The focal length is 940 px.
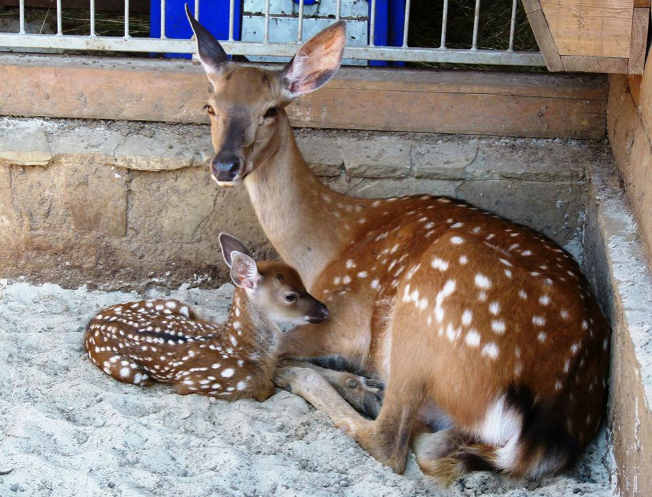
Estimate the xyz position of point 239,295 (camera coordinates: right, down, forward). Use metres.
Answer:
(-0.43, 0.24, 4.71)

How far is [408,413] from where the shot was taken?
398 centimetres

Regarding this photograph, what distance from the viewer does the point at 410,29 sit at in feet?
22.9

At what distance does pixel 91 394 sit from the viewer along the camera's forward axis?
4.29m

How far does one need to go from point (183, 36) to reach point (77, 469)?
3400 millimetres

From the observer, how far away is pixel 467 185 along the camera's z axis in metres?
5.25

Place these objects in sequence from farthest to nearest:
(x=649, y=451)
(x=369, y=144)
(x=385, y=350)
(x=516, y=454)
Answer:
1. (x=369, y=144)
2. (x=385, y=350)
3. (x=516, y=454)
4. (x=649, y=451)

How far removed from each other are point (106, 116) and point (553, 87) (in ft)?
8.31

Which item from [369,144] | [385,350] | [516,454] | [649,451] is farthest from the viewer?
[369,144]

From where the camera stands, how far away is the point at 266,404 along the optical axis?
4402 mm

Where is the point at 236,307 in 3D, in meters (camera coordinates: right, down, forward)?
(-0.44, 0.30, 4.68)

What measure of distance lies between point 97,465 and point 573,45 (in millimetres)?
2668

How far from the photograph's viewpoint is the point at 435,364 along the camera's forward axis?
3912 mm

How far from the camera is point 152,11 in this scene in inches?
240

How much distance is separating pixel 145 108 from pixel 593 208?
2.53 m

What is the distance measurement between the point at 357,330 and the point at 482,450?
105 centimetres

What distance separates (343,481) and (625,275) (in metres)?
1.41

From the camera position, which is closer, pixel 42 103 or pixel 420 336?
pixel 420 336

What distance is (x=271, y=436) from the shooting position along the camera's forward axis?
13.3 ft

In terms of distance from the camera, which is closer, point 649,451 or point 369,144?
point 649,451

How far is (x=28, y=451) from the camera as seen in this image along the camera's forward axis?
3777 millimetres

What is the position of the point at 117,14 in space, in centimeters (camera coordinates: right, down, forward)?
(-154, -173, 698)
